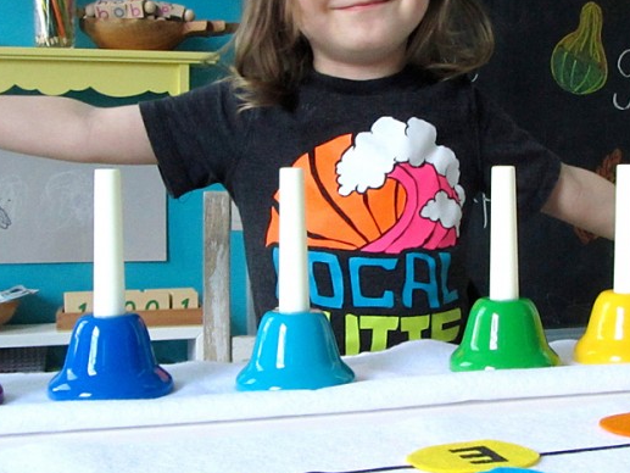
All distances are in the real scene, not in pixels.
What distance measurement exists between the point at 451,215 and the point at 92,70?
0.95 meters

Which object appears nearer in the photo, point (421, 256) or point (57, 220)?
point (421, 256)

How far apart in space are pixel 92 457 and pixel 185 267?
1.47 metres

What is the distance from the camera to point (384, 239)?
89cm

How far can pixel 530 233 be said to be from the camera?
6.17 feet

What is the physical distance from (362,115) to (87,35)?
947 millimetres

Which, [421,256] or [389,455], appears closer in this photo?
[389,455]

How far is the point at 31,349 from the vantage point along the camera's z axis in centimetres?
171

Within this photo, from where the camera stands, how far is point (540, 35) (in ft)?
6.20

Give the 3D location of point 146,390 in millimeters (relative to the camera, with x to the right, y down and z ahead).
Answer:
(-86, 79, 488)

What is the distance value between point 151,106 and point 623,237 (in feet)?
1.86

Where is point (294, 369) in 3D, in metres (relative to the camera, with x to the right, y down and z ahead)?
(-0.01, 0.07, 0.50)

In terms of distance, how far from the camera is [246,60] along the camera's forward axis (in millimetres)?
1003

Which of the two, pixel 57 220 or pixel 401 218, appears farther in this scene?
pixel 57 220

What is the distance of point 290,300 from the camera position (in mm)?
507

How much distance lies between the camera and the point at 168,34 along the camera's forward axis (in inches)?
66.2

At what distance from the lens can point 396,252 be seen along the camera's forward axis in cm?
89

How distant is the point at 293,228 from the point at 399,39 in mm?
505

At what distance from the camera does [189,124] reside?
98 cm

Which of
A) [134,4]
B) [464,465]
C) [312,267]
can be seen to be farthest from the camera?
[134,4]

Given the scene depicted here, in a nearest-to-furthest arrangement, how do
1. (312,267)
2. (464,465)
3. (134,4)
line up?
(464,465) < (312,267) < (134,4)

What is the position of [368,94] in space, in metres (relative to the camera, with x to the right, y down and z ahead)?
(0.06, -0.15, 0.97)

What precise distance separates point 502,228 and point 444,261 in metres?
0.40
